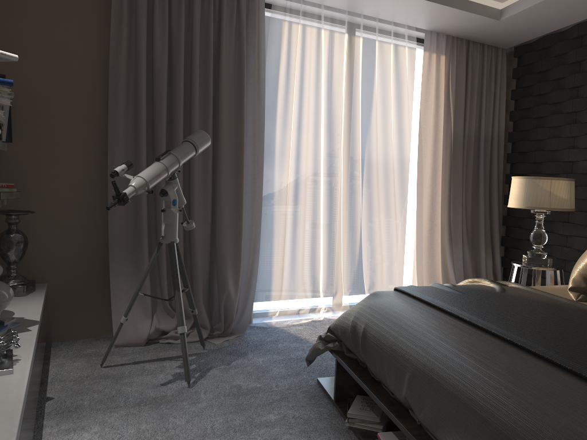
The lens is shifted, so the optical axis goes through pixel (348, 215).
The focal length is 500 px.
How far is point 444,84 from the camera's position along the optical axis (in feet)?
15.1

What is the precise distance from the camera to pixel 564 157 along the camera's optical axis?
162 inches

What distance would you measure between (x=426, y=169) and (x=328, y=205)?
3.29 feet

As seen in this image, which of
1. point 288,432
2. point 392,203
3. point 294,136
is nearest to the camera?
point 288,432

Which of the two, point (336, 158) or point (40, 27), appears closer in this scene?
point (40, 27)

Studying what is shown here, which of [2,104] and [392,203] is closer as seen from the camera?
[2,104]

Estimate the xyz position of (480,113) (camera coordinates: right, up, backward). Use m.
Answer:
(1.25, 0.96, -4.80)

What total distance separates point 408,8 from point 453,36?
82 cm

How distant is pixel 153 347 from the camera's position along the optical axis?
3271 millimetres

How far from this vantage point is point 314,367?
10.0 ft

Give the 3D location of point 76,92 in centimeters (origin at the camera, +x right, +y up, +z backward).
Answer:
(-175, 79, -324)

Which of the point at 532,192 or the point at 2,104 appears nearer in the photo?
the point at 2,104

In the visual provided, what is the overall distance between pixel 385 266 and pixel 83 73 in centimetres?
273

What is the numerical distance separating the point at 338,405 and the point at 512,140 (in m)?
3.22

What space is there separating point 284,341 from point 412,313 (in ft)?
5.17

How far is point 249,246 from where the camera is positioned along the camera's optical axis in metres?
3.68

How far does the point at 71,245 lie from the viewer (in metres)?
3.29

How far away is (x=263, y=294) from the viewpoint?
12.8 feet

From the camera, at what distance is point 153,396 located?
2546mm

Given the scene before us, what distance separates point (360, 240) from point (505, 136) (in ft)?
6.29

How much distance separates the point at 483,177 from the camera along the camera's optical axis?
15.5ft

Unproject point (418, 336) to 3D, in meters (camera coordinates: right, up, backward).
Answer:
(0.27, -0.48, -1.99)

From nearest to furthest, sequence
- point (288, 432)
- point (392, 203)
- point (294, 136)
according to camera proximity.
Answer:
1. point (288, 432)
2. point (294, 136)
3. point (392, 203)
